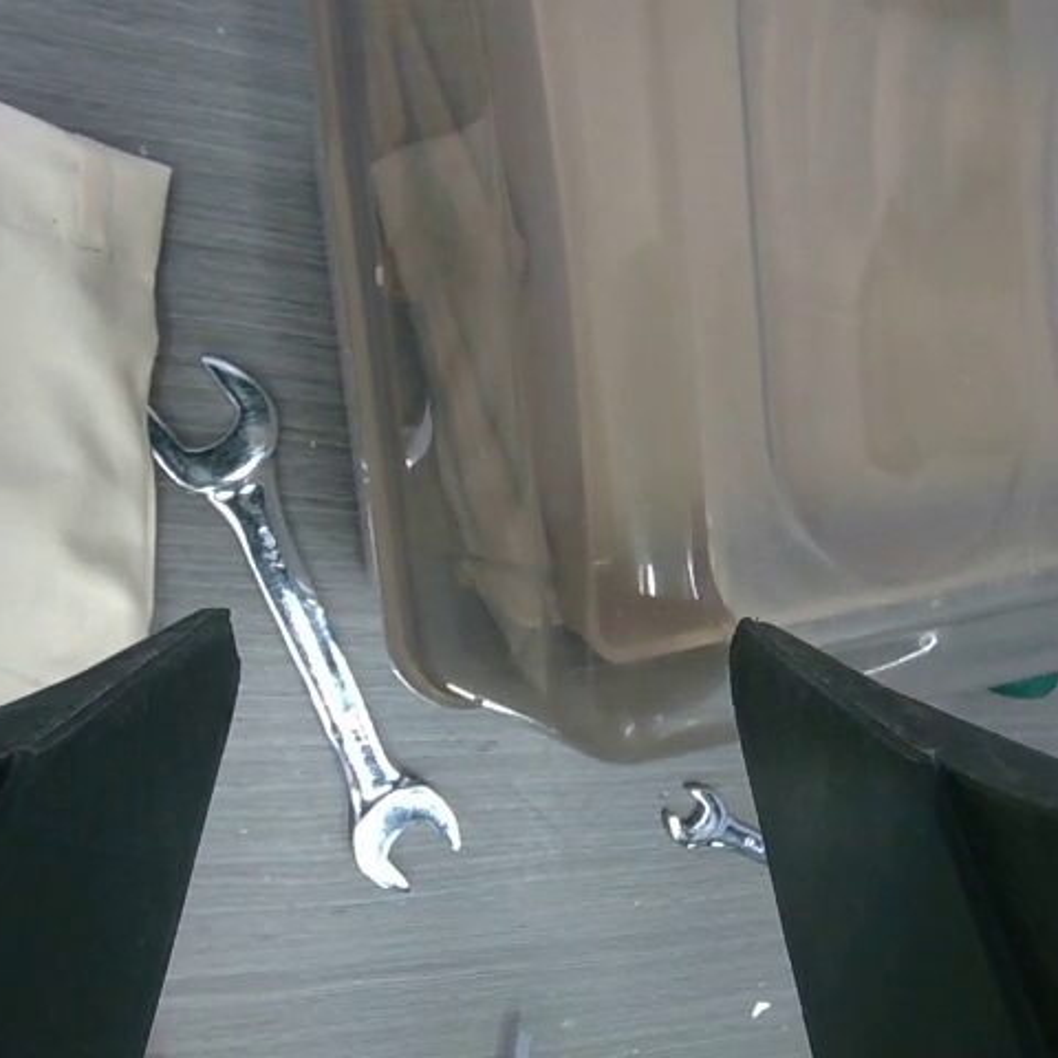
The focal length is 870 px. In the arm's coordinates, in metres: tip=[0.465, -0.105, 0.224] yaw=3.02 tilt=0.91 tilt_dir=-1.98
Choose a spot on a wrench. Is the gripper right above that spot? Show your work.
Wrench: pixel (232, 472)
Going straight down, the gripper lands at: (310, 561)
Offset right in the image ≈ -0.029 m
Offset up in the image ≈ 0.035 m
Image right, in the arm's axes = (cos(yaw), sin(yaw)) = (cos(3.02), sin(3.02)) = (-0.993, 0.121)
Image up, in the arm's axes = (-sin(yaw), cos(yaw)) = (-0.121, -0.993)
Move = offset right · image right + offset up · image up = -0.029 · (-0.993, 0.121) + 0.035 · (-0.121, -0.993) = (0.025, -0.038) m
New position = tip + move = (0.465, -0.105) + (0.025, -0.038) = (0.490, -0.143) m
Distance to move = √(0.025² + (-0.038)²) = 0.045 m
Lined up (within 0.02 m)? 0.045 ≥ 0.02, so no
